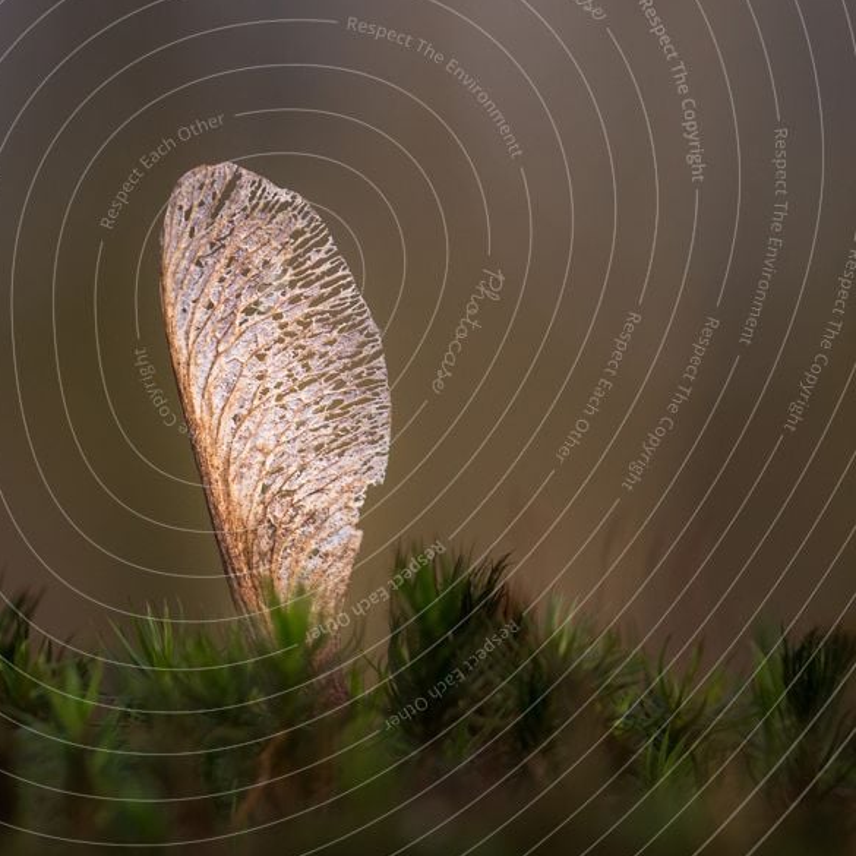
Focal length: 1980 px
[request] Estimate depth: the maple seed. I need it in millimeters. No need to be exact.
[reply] 117 millimetres.
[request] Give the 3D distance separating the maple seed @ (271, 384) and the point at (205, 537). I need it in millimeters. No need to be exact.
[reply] 11 millimetres.
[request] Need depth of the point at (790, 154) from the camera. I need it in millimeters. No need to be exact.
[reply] 121 millimetres.
